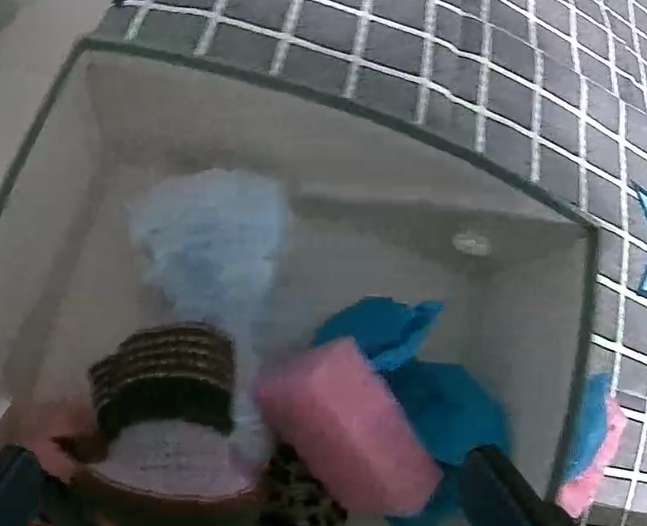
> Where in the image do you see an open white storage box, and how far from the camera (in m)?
[580, 274], 0.178 m
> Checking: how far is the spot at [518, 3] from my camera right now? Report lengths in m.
roughly 0.333 m
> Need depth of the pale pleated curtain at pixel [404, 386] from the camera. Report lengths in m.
I can't see the pale pleated curtain here.
